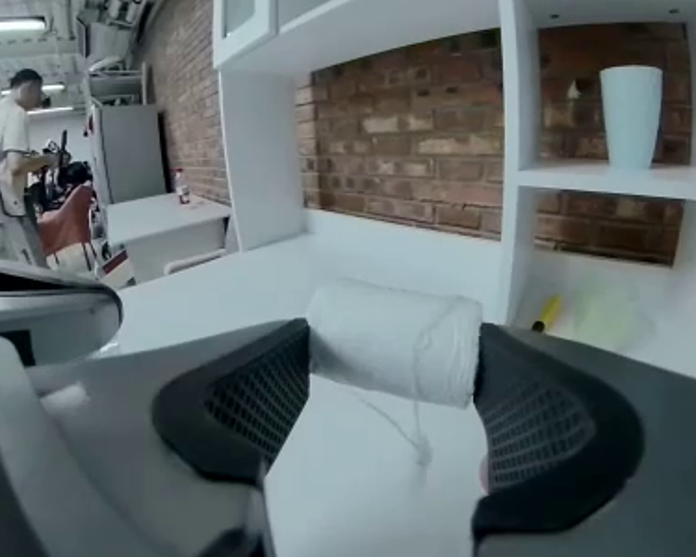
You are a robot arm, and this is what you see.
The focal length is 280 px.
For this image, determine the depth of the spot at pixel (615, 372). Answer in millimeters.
Maybe 48mm.
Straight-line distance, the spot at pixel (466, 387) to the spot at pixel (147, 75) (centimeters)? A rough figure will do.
It's about 361cm.
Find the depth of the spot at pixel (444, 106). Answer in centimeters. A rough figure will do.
Depth: 53cm.
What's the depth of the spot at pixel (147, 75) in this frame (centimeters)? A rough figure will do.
It's about 215cm away.
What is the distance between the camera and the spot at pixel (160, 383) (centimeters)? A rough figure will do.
I'd estimate 5cm.
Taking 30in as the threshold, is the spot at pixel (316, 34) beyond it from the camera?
Nope.
